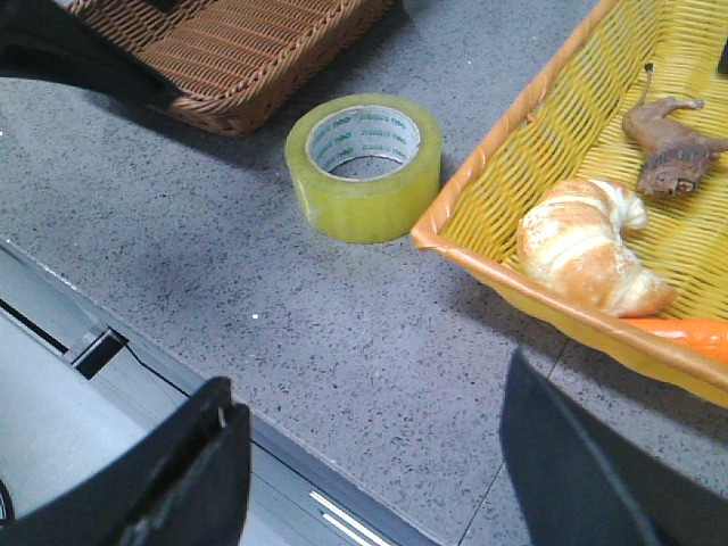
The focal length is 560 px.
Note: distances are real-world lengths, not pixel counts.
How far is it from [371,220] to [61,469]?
115.6cm

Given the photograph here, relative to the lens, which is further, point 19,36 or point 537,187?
point 537,187

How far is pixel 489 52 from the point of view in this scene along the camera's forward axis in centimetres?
53.3

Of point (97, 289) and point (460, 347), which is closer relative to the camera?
point (460, 347)

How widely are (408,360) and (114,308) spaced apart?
204mm

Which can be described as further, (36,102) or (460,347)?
(36,102)

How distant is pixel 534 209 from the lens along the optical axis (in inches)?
13.10

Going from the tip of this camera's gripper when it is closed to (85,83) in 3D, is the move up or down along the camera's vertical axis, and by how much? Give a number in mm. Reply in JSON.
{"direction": "up", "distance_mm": 113}

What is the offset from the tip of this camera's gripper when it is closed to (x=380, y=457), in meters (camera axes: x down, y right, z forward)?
(0.076, 0.008, 0.189)

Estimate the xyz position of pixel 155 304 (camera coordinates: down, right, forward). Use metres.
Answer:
(0.030, -0.140, 0.383)

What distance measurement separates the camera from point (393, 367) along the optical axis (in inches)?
13.31

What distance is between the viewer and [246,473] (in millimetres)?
113

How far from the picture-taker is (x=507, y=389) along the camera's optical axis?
110mm

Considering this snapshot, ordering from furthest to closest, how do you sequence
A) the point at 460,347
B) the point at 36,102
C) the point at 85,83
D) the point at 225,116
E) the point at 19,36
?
the point at 36,102 > the point at 225,116 > the point at 460,347 > the point at 85,83 > the point at 19,36

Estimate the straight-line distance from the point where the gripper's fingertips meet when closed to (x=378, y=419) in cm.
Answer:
21.1

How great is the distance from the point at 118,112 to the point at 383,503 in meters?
0.423

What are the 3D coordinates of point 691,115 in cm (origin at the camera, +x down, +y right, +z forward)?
(-11.2, 25.6, 43.7)

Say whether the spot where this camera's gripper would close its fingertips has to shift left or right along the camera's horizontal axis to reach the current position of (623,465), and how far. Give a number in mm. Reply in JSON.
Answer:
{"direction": "right", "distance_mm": 32}

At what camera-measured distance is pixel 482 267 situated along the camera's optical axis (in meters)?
0.290

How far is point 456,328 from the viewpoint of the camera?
0.351 meters

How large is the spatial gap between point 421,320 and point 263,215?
15.2 cm

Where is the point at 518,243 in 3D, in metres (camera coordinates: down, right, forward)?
(-0.009, 0.094, 0.335)

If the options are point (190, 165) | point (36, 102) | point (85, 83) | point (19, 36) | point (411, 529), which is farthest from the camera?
point (36, 102)

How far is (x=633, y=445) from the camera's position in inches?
3.25

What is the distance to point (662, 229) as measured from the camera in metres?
0.373

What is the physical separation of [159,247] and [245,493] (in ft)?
1.092

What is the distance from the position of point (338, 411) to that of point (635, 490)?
265 millimetres
